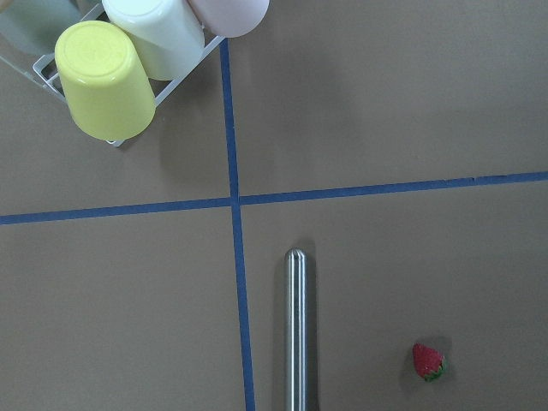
Depth comparison between the spot at pixel (83, 44) and the spot at pixel (45, 49): which is farther? Use a full sentence.
Of the two, the spot at pixel (83, 44) and the spot at pixel (45, 49), the farther is the spot at pixel (45, 49).
Tell me how far it is between the spot at pixel (139, 364) and the spot at pixel (95, 86). Round it. Use a full sentence.
The distance from the spot at pixel (139, 364) to the spot at pixel (95, 86) is 29 cm.
the spot at pixel (289, 32) further than 19 cm from cam
yes
As seen in the photo, which lies farther from the camera: the spot at pixel (95, 86) or the spot at pixel (139, 364)? Use a full sentence.
Given the spot at pixel (95, 86) and the spot at pixel (139, 364), the farther one from the lens is the spot at pixel (139, 364).
How far from the camera would you say the spot at pixel (502, 141) is? Round it. Use a full sentence.
Seen from the camera, the spot at pixel (502, 141) lies at a depth of 45 cm.
Measure the straight-line distance from the spot at pixel (476, 315) to the spot at pixel (83, 44). Round it. Use a full sentence.
The segment joining the spot at pixel (476, 315) and the spot at pixel (83, 44) has a length of 45 cm.
distance camera the spot at pixel (476, 315)
Round it. Use a full sentence.
The range from the camera to the spot at pixel (476, 315) is 43 cm.
